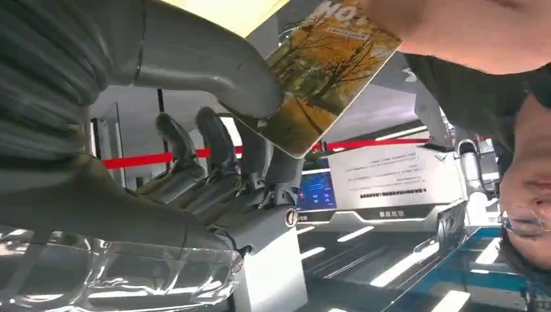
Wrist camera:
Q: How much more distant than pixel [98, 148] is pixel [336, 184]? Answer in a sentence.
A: It's 445cm deeper.
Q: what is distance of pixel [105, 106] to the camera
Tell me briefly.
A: Roughly 259cm from the viewpoint.
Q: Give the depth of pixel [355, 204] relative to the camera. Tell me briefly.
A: About 705cm from the camera.
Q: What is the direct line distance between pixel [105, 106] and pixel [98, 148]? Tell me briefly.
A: Estimated: 57cm.
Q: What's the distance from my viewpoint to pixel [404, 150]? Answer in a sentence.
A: I'd estimate 642cm.
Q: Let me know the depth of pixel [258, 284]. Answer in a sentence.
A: Pixel [258, 284] sits about 344cm away.
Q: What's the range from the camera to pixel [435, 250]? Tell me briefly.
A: 391cm from the camera.
